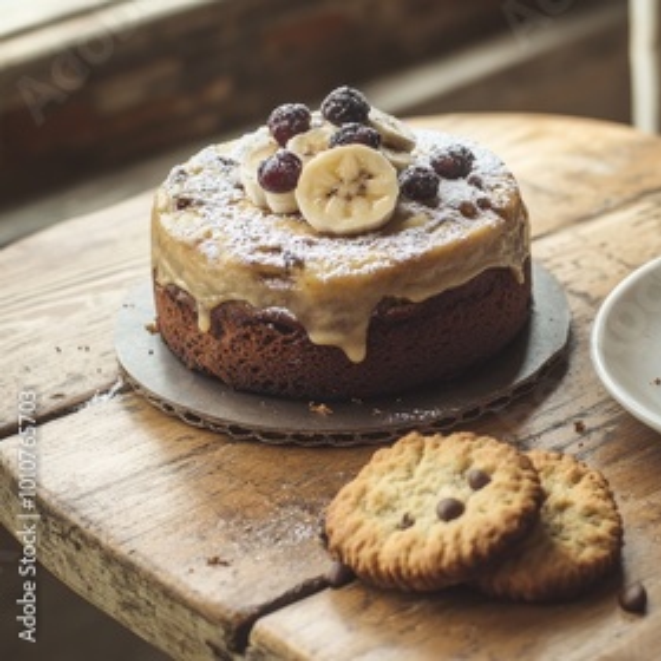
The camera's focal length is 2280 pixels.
the banana slice seen at (348, 190) camera distance: 0.73 metres
the banana cake seen at (341, 253) depth value: 0.73 metres
camera depth of the biscuit seen at (433, 511): 0.65 metres
3D distance between the biscuit seen at (433, 511) and the banana cake seen at (341, 253): 0.11 metres
the spot at (478, 343)–the banana slice seen at (348, 190) distance: 0.07 metres
sensor-to-spot at (385, 482) distance: 0.67 metres
the spot at (478, 343) z-depth: 0.75 metres
